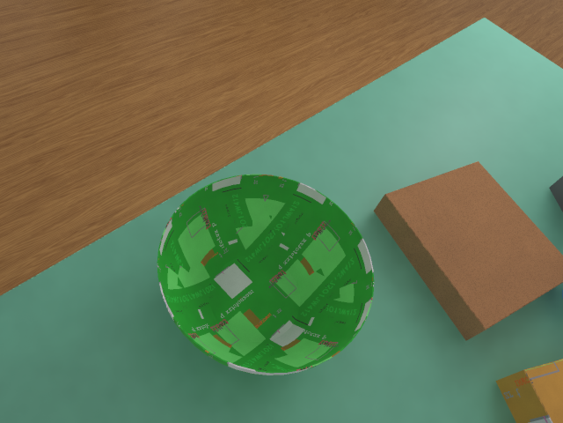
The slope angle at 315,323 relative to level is 47 deg.
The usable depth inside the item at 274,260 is 77 mm.
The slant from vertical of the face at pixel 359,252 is 11 deg.
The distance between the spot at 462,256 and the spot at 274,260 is 207 mm.
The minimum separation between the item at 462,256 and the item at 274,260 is 102 mm.
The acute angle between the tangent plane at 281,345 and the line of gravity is 46 deg.
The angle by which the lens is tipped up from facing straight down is 37 deg.
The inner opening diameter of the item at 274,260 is 183 mm.
